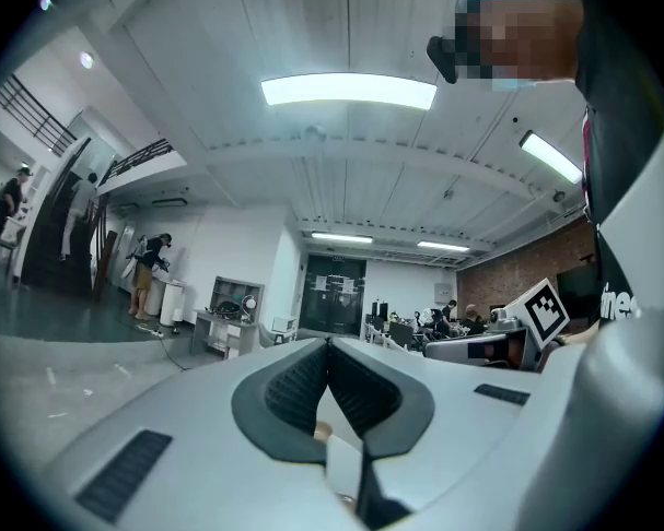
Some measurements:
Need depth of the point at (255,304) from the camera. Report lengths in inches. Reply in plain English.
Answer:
The z-distance from the camera to the point at (255,304) is 99.6 inches.
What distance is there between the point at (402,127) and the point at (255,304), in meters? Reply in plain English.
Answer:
A string stretched from the point at (402,127) to the point at (255,304) would measure 3.161 meters.
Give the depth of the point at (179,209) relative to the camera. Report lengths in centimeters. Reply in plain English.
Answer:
In camera coordinates, the point at (179,209) has a depth of 328.6 centimeters.
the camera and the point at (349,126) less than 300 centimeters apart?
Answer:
Yes.
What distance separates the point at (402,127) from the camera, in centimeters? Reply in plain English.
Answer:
From the viewpoint of this photo, the point at (402,127) is 142.9 centimeters away.
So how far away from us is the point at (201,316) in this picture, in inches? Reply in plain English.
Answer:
The camera sees the point at (201,316) at a depth of 86.4 inches.
